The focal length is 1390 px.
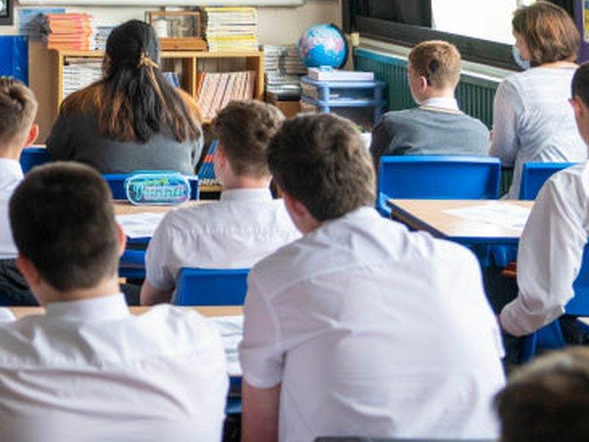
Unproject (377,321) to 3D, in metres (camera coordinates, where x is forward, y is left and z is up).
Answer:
(2.41, -0.15, -0.18)

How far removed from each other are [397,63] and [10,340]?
6982 mm

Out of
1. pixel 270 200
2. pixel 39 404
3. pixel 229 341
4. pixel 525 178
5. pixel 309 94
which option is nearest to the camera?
pixel 39 404

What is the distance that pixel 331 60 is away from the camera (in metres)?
9.47

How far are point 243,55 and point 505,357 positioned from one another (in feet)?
16.8

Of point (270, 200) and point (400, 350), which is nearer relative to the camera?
point (400, 350)

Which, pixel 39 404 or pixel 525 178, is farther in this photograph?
pixel 525 178

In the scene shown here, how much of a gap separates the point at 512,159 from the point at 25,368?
4.30 m

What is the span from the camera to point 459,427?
7.92 ft

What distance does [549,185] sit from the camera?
3913 millimetres

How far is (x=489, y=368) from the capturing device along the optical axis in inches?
96.4

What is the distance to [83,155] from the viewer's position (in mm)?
5743

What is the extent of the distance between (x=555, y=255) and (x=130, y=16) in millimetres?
6050

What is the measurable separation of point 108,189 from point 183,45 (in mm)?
6900

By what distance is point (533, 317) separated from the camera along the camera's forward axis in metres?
3.88

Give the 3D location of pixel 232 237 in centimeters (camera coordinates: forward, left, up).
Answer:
(379, 17, -5)

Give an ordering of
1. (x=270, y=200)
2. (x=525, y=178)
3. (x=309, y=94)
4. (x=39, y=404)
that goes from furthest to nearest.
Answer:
(x=309, y=94) → (x=525, y=178) → (x=270, y=200) → (x=39, y=404)

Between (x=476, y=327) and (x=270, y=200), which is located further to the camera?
(x=270, y=200)

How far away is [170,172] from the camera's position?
5406mm

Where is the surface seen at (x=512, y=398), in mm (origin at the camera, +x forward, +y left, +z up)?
(1016, -160, -131)

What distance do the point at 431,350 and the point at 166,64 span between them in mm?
7287

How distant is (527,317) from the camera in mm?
3885

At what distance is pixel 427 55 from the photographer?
6.21 m
